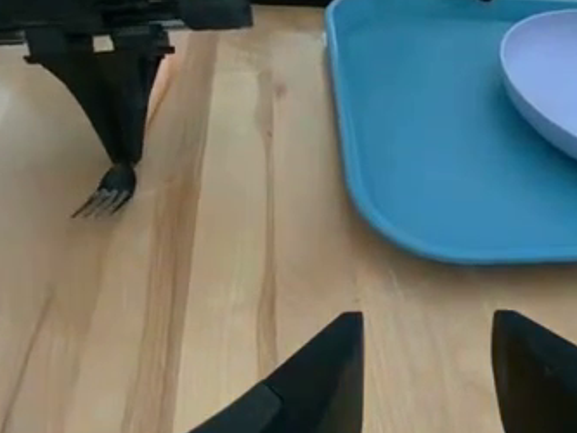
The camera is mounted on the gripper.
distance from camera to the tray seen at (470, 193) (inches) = 14.7
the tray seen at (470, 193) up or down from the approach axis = down
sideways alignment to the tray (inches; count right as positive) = 2.2
